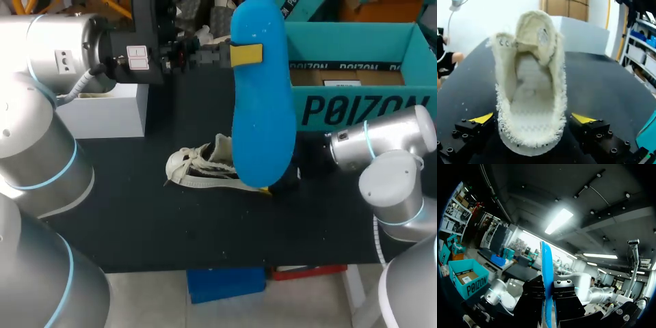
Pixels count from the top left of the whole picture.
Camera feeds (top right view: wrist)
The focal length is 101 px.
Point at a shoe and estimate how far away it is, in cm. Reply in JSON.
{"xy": [531, 86], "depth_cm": 16.8}
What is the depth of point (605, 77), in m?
0.238
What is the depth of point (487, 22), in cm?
123.4
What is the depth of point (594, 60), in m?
0.346
